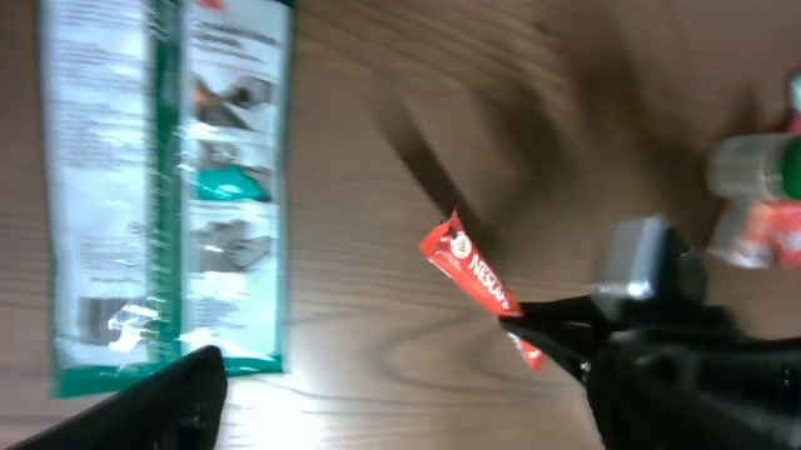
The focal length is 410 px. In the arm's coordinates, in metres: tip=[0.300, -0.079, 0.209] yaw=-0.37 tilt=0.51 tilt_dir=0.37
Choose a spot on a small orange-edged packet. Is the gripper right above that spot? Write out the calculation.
Small orange-edged packet: pixel (448, 249)
Going straight down, the gripper lands at: (288, 236)
Offset right in the picture ≈ 0.072 m
Offset up in the picture ≈ 0.004 m
Picture right, in the arm's axes = (cos(yaw), sin(yaw)) = (cos(-0.37), sin(-0.37)) = (0.932, -0.362)
Picture up, in the arm's axes = (-sin(yaw), cos(yaw)) = (0.362, 0.932)
Move = offset right · picture right + offset up · picture up = 0.072 · (0.932, -0.362) + 0.004 · (0.362, 0.932) = (0.069, -0.022) m
Goal = tip + move = (0.300, -0.079) + (0.069, -0.022) = (0.369, -0.101) m
Distance to move = √(0.069² + (-0.022)²) = 0.072 m
Lined up (within 0.02 m)? 0.072 ≥ 0.02, so no
